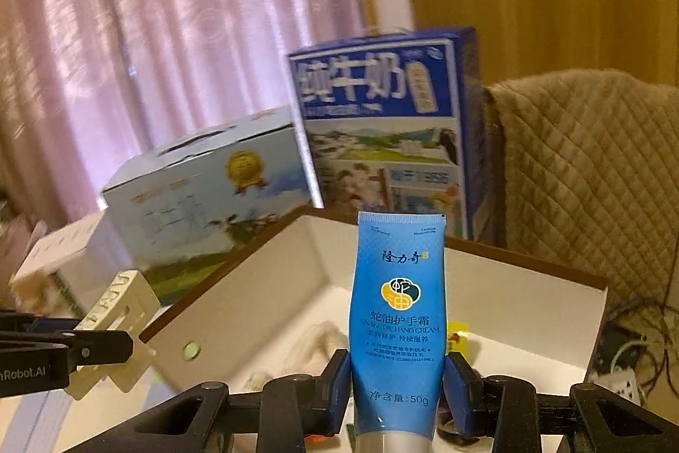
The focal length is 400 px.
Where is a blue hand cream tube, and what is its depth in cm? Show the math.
Location: (399, 307)
Edges: (350, 340), (445, 342)
Apparent size = √((445 − 350)² + (342 − 340)²) = 95 px
Actual size ≈ 3.4 cm
Depth = focal length × actual size / apparent size = 400 × 3.4 / 95 = 14.3 cm
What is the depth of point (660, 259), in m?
0.70
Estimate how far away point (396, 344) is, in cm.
14.0
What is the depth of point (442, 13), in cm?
47.7
